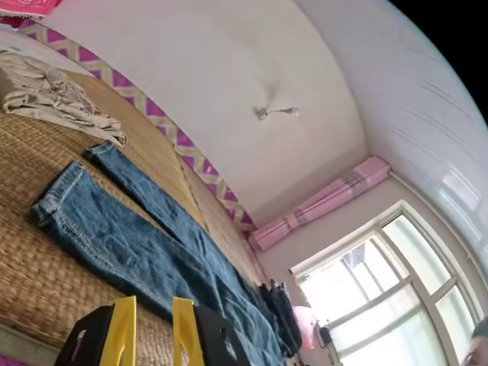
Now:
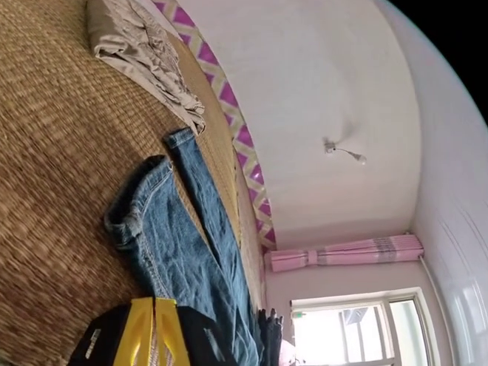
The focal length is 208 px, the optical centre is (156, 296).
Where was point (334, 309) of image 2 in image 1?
[334, 258]
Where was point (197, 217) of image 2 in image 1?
[135, 204]
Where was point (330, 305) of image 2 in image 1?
[328, 257]
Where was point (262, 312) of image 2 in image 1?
[263, 286]
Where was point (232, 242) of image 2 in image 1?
[191, 223]
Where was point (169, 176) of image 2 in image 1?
[83, 172]
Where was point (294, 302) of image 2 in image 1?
[293, 268]
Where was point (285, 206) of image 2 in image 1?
[247, 186]
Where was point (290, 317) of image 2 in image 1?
[295, 284]
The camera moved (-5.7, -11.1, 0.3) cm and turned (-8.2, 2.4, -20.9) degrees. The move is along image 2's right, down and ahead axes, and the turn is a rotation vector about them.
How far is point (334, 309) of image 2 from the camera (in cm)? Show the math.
In image 1: (334, 258)
Lens distortion: too large to triangulate
Estimated depth ≈ 203.0 cm
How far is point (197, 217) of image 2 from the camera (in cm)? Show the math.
In image 1: (135, 204)
Lens distortion: too large to triangulate
Estimated depth ≈ 39.7 cm
